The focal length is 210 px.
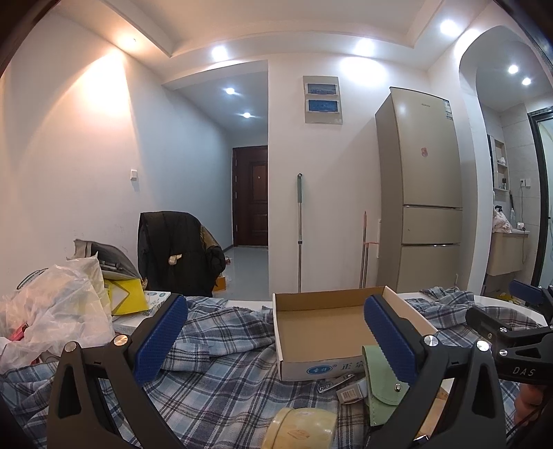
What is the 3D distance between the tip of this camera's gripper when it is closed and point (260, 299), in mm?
2031

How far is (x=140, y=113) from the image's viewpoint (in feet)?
5.08

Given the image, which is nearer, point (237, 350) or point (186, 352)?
point (186, 352)

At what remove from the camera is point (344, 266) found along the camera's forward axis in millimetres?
1699

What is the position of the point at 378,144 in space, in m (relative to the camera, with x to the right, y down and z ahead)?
(0.857, -0.749, 1.528)

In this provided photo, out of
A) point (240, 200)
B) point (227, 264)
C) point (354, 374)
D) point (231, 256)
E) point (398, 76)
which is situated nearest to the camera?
point (354, 374)

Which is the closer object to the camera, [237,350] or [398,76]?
[237,350]

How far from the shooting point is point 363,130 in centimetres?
154.1

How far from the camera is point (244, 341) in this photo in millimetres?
295

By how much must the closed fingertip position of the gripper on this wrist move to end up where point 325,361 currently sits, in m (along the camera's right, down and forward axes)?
(0.057, 0.112, 0.077)

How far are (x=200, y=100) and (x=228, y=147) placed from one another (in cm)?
169.2

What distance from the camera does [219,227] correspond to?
3.88 metres

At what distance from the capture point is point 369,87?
146.5cm

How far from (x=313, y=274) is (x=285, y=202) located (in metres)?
0.65

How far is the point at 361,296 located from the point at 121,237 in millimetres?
1909

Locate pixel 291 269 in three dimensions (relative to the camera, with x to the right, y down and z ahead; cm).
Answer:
(12.8, 30.9, 177.0)

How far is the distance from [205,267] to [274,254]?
608 millimetres

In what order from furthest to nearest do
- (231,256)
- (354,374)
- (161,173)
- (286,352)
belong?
(231,256), (161,173), (286,352), (354,374)

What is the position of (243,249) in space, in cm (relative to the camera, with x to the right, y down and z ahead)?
(-67.1, 33.0, 425.9)

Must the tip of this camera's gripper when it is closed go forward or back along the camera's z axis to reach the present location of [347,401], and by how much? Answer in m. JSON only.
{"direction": "forward", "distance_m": 0.038}

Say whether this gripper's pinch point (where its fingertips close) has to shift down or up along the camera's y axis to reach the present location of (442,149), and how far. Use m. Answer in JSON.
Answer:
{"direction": "up", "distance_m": 0.593}

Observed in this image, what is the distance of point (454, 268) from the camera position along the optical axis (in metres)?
1.11

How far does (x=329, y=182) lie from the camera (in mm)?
1646

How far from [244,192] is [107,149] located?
3254mm

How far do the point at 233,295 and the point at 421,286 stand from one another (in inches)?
69.35

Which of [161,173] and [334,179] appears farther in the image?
[161,173]

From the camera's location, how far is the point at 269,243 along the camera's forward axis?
1.77 meters
